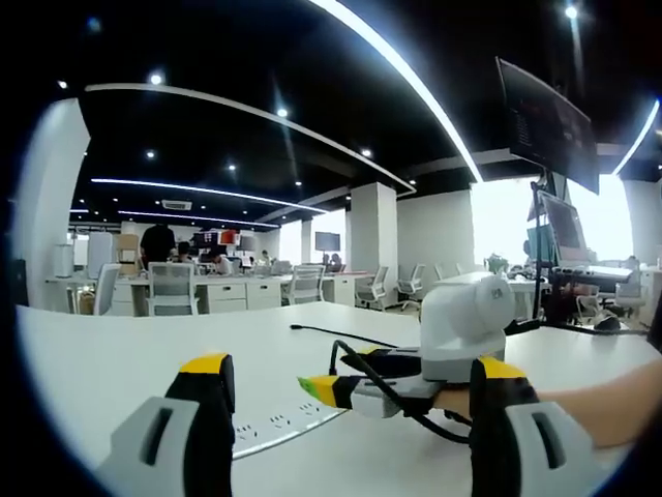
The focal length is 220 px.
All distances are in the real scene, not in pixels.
- distance between the spot at (476, 225) and the spot at (303, 212): 4.73 m
- camera range to the spot at (369, 438): 0.17 m
- the spot at (475, 298) distance from viewpoint: 0.13 m
- depth order the spot at (303, 212) vs the spot at (242, 170) - farther: the spot at (303, 212)
